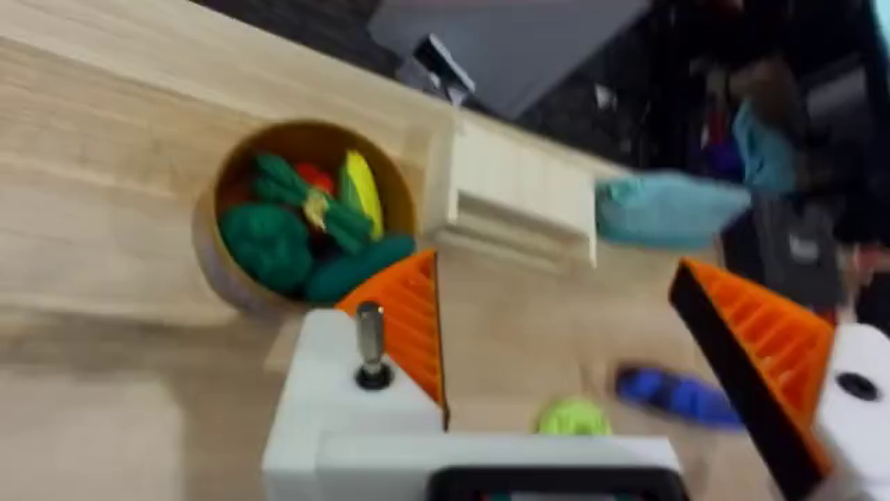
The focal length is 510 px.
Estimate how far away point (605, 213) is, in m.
0.591
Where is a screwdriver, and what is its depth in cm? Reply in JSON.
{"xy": [679, 397], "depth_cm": 56.2}
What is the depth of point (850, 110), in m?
2.558
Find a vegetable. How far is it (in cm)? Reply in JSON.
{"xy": [267, 242], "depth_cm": 31.6}
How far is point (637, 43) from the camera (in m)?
2.242
